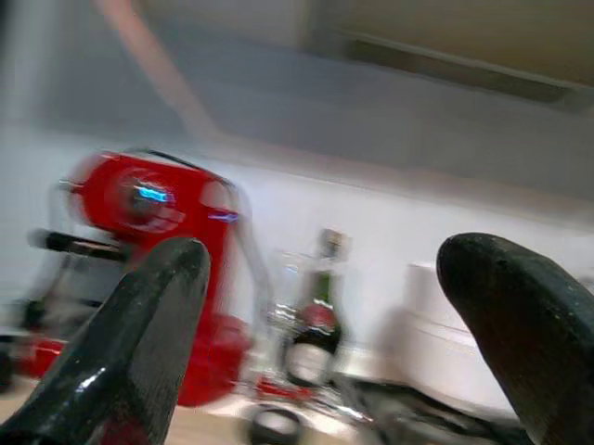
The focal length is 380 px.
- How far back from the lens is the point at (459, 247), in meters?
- 0.092 m.
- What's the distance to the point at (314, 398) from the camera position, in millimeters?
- 496 mm.
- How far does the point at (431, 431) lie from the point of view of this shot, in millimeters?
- 421 mm.
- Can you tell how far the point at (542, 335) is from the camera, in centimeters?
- 6.6 cm.
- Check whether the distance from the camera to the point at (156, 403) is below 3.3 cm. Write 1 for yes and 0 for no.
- 0
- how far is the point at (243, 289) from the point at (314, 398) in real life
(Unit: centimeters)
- 21.6 cm.
